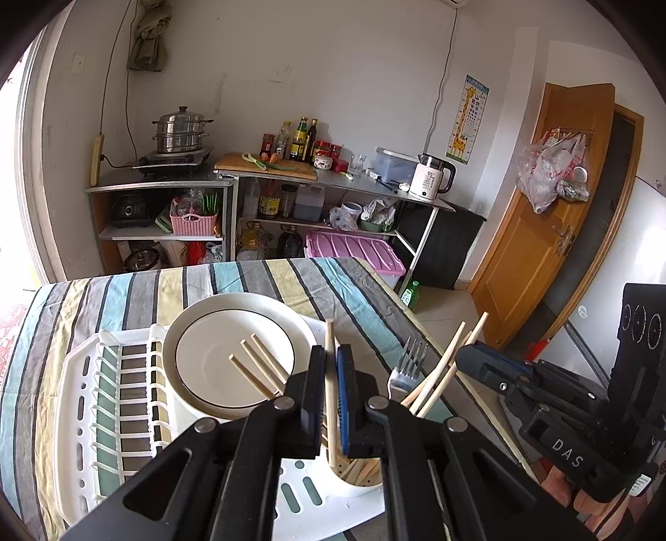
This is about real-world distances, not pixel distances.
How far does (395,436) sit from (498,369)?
3.90 inches

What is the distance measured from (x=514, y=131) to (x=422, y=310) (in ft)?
4.999

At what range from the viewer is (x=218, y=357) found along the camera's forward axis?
0.240 metres

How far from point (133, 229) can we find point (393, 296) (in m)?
1.200

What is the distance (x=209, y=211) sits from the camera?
0.988 m

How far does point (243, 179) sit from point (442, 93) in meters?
1.371

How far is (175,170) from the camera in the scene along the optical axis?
2.773 ft

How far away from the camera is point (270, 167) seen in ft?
3.179

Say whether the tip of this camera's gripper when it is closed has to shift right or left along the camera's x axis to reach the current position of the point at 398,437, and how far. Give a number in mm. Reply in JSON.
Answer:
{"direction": "right", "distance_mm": 20}

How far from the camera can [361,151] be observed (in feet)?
4.485

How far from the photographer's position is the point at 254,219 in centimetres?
134.0

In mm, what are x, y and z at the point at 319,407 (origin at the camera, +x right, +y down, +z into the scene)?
(-3, 39, 77)

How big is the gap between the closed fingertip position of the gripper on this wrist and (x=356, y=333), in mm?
264

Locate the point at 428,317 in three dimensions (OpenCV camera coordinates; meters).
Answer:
(0.661, 0.206, 1.608)

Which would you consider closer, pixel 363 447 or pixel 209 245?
pixel 363 447

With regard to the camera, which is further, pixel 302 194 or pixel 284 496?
pixel 302 194

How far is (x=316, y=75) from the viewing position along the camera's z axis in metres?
1.048

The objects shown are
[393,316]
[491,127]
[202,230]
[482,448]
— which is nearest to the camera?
[482,448]

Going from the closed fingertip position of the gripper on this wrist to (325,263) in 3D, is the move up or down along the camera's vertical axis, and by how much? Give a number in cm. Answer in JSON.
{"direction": "up", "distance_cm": 8.1}

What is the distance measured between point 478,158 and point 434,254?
860mm

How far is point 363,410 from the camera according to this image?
0.077m

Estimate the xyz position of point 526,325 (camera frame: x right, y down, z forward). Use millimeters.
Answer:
(1338, 264, 1346)

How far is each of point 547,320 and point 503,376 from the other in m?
1.740

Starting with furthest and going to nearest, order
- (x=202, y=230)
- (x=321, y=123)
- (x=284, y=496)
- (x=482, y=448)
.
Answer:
(x=321, y=123) > (x=202, y=230) > (x=284, y=496) > (x=482, y=448)

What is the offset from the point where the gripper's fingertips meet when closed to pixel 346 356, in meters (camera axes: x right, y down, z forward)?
(0.008, -0.005, -0.023)

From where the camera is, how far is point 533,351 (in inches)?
46.34

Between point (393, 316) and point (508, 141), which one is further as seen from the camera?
point (508, 141)
